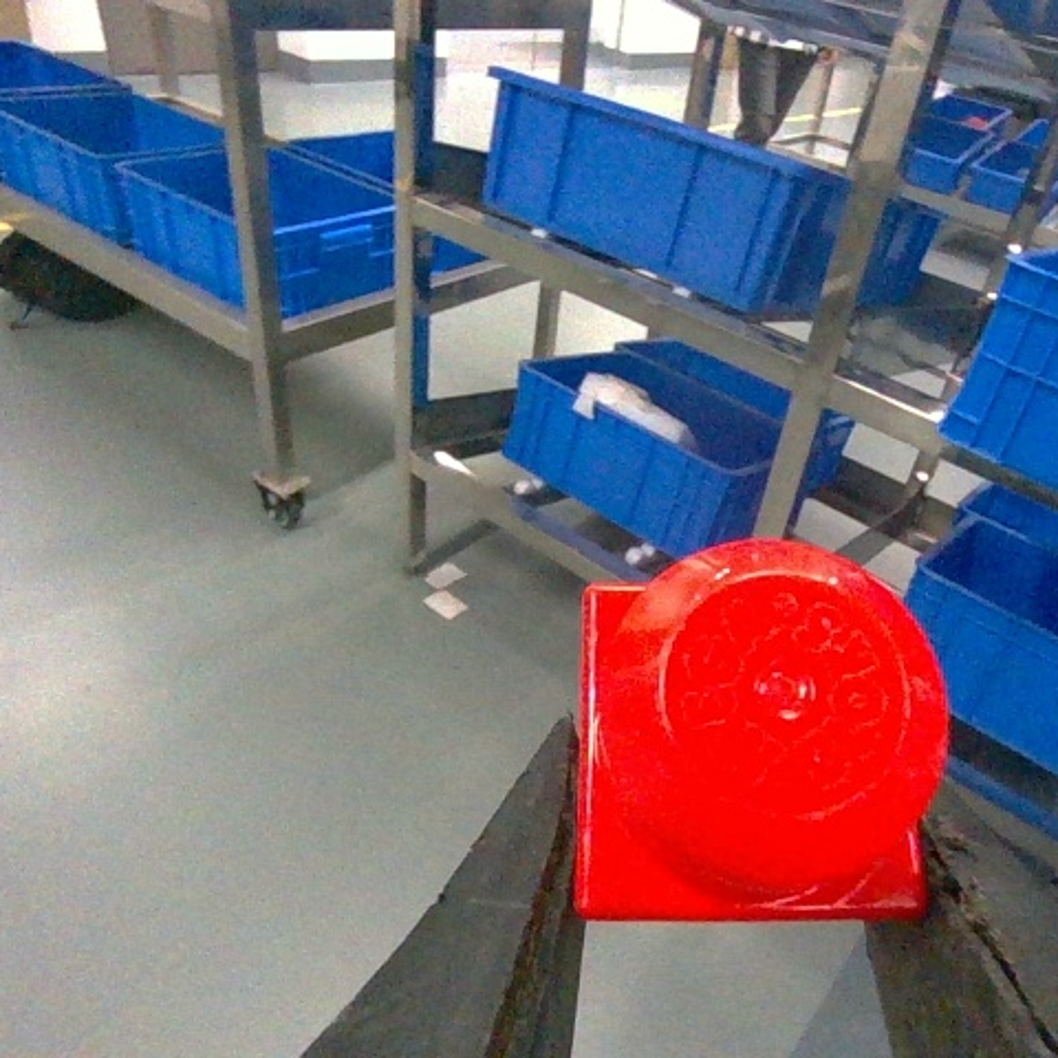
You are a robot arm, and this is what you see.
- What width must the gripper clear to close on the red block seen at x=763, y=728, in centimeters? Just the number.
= 3.4
